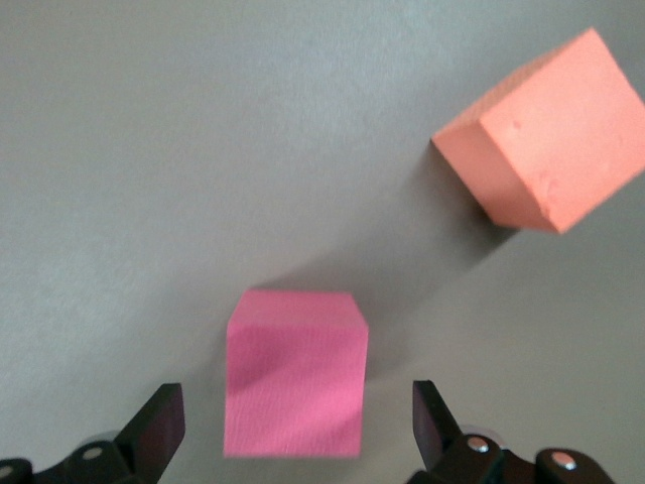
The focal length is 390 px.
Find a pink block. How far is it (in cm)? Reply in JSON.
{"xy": [296, 345], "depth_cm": 16.4}
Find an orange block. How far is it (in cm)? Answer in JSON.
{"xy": [549, 143], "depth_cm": 16.2}
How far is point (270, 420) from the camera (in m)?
0.168
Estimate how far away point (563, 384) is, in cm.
23.8
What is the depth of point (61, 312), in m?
0.215
